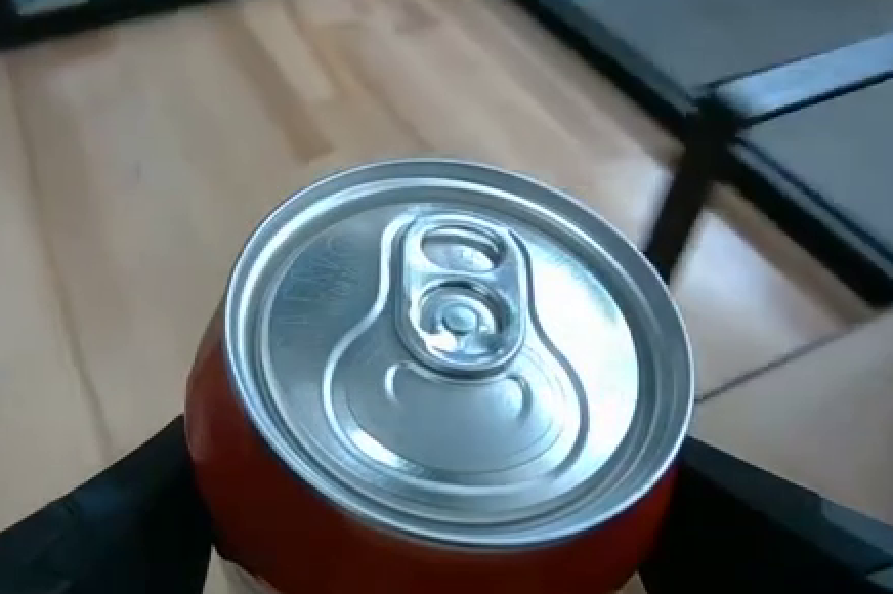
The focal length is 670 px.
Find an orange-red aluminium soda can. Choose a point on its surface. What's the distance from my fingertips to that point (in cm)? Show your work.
Where the fingertips would meet: at (436, 450), depth ≈ 10.9 cm
Orange-red aluminium soda can: at (441, 382), depth ≈ 7.4 cm
Forward = object depth - fingertip depth = 7.4 - 10.9 = -3.5 cm
Right of the fingertips ≈ -0.3 cm
Down from the fingertips ≈ -1.4 cm
Distance = √(forward² + right² + down²) = √((-3.5)² + (-0.3)² + (-1.4)²) = 3.8 cm
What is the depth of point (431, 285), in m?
0.080
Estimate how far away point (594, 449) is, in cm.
7.1
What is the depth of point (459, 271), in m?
0.082
